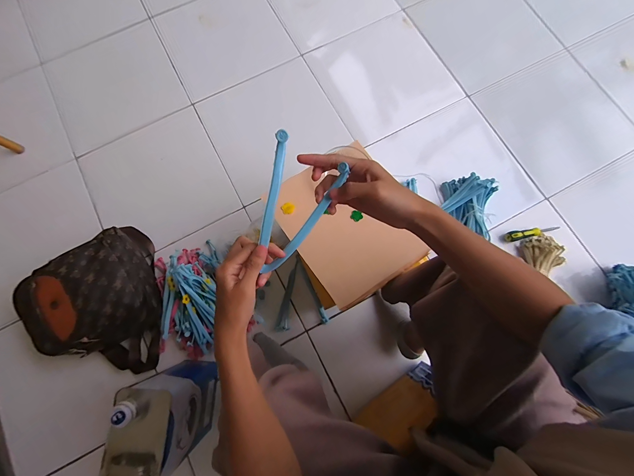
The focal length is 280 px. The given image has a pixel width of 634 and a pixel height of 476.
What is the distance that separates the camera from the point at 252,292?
31.1cm

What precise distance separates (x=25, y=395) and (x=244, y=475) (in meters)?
0.88

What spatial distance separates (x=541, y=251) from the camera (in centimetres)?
71.8

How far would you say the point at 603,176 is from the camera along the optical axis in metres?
0.98

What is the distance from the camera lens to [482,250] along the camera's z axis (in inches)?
12.35

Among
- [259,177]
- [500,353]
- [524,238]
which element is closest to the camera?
[500,353]

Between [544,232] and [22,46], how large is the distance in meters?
1.95

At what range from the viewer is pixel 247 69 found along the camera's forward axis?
92.8cm

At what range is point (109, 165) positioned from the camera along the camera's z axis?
33.49 inches

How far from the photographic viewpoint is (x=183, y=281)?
0.65 m

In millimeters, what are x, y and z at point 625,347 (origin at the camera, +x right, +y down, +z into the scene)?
(255, 90, 233)

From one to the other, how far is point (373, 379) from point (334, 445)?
0.37 meters

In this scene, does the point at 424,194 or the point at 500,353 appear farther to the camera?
the point at 424,194

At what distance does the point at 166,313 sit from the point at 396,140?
1.10m

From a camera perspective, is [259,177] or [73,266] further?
[259,177]

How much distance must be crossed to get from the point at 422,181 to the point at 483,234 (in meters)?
0.22

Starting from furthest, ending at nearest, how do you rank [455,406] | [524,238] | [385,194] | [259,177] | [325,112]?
[259,177], [325,112], [524,238], [455,406], [385,194]

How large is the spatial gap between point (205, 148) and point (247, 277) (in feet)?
2.47

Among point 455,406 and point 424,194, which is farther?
point 424,194

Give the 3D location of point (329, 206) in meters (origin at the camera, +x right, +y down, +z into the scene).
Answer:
(0.015, -0.037, 0.330)

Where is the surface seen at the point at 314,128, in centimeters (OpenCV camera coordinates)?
(-0.7, -35.3, 90.5)

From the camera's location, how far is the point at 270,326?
0.75m

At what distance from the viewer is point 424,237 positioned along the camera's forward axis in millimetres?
339
